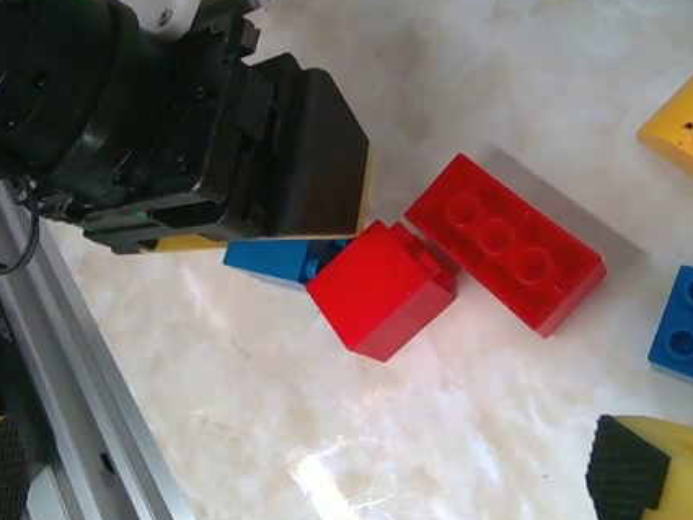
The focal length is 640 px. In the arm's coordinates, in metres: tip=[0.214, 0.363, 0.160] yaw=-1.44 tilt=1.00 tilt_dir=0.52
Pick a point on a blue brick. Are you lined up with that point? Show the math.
Blue brick: pixel (271, 261)
Where the gripper would land if lowered straight down: (537, 478)
Gap right in the image ~ -0.080 m
Gap up in the image ~ 0.080 m
Image right, in the arm's axes = (cos(yaw), sin(yaw)) = (cos(-1.44), sin(-1.44)) = (0.130, -0.991)
Image up, in the arm's axes = (-sin(yaw), cos(yaw)) = (0.991, 0.130)
Move = gap right * image right + gap up * image up = -0.080 * (0.130, -0.991) + 0.080 * (0.991, 0.130) = (0.069, 0.090) m
Target = tip + move = (0.214, 0.363) + (0.069, 0.090) = (0.283, 0.453) m
Distance to move = sqrt(0.069**2 + 0.090**2) = 0.113 m
Lined up (within 0.02 m)? 0.113 >= 0.02, so no
